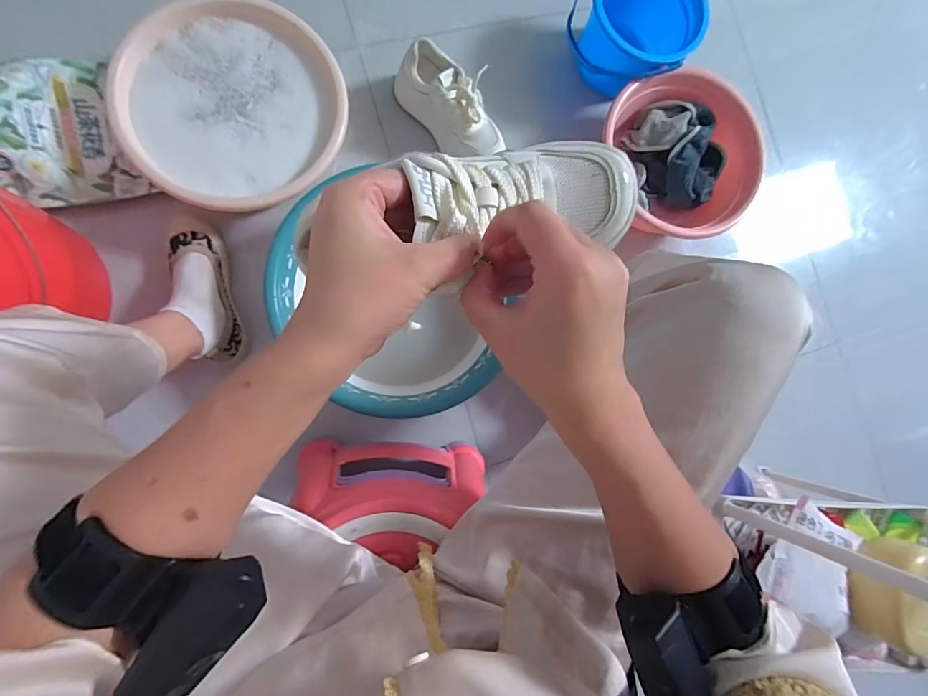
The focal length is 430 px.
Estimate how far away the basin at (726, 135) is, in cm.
80.5
